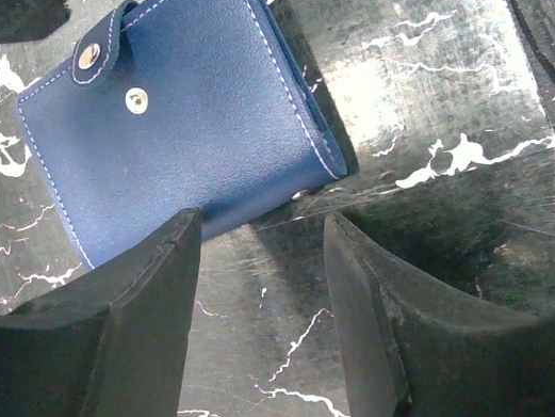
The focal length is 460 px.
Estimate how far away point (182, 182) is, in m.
0.152
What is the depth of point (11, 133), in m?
0.208
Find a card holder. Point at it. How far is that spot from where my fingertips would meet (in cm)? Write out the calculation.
Where the fingertips would meet: at (260, 222), depth ≈ 14.9 cm
Card holder: at (174, 123), depth ≈ 15.0 cm
Ahead = object depth − fingertip depth = 15.0 − 14.9 = 0.1 cm
Right of the fingertips ≈ -2.8 cm
Down from the fingertips ≈ -3.2 cm
Total distance = √(ahead² + right² + down²) = √(0.1² + (-2.8)² + (-3.2)²) = 4.3 cm
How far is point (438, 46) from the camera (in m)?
0.135
